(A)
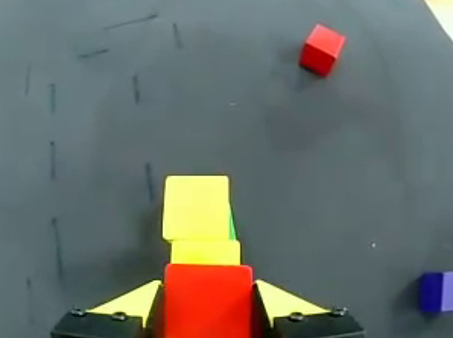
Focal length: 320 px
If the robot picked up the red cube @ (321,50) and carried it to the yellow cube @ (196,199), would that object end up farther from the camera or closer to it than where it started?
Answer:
closer
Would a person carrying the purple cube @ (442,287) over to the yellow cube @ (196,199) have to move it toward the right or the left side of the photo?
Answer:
left
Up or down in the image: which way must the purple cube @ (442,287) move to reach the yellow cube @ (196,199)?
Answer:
up
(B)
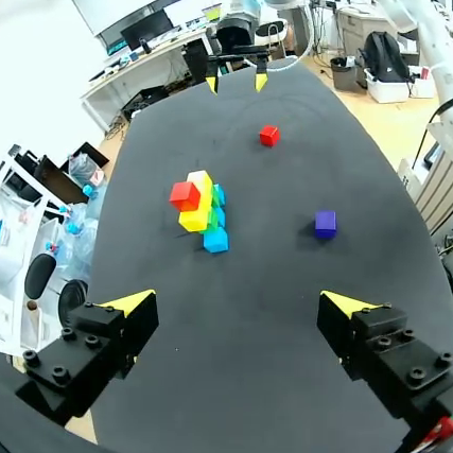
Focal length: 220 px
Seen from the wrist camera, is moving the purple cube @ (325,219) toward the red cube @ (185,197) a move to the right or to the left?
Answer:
left
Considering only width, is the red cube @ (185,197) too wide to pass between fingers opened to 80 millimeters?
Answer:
no
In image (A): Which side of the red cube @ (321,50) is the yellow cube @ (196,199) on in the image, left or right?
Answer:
left
